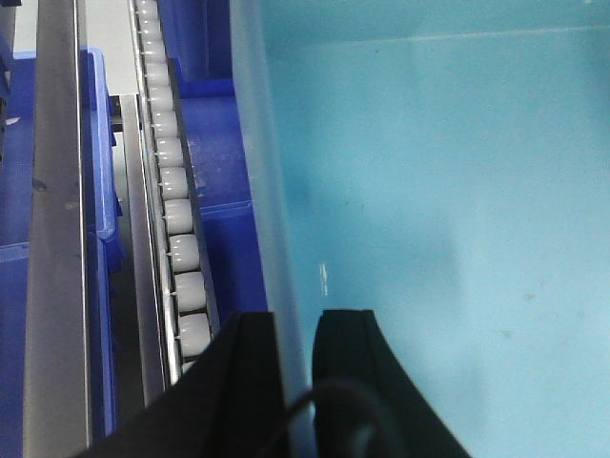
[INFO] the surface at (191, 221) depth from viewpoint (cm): 41.7
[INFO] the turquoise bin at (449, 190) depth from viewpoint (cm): 21.5
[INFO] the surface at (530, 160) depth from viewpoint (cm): 21.3
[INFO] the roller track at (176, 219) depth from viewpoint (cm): 41.6
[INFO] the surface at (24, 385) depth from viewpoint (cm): 28.9
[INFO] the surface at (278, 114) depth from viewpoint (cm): 22.6
